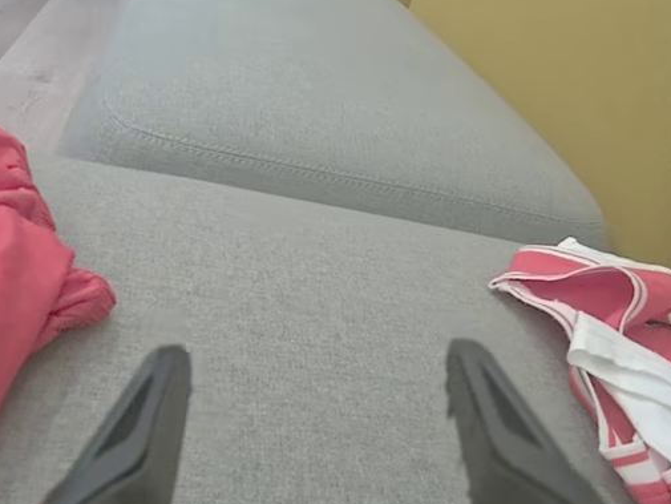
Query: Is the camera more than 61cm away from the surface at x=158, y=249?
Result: No.
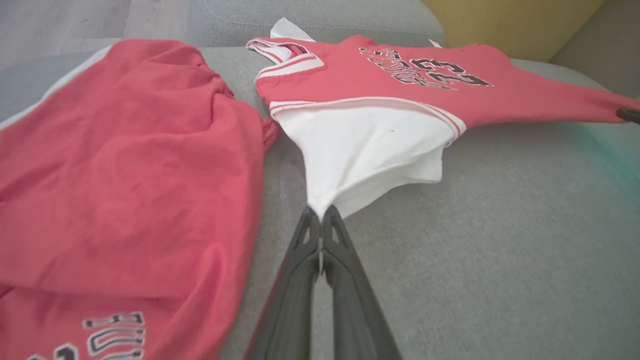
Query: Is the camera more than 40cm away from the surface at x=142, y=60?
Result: No.
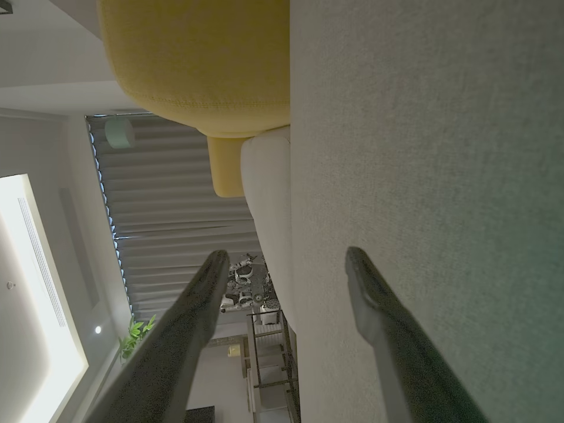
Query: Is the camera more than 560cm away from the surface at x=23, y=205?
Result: No.
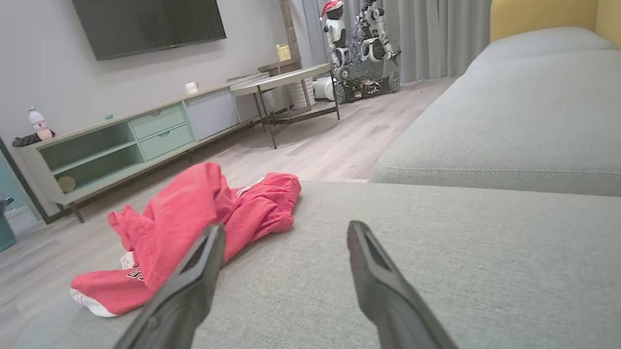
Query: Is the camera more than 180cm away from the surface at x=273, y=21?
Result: Yes.
